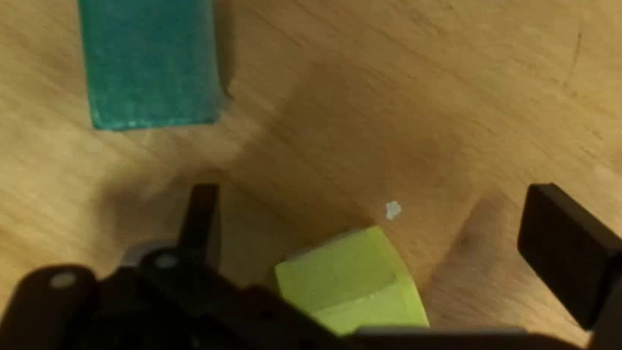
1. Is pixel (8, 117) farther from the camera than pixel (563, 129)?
nope
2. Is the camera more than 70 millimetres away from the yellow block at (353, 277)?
yep
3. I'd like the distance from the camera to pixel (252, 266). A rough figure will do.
166 millimetres
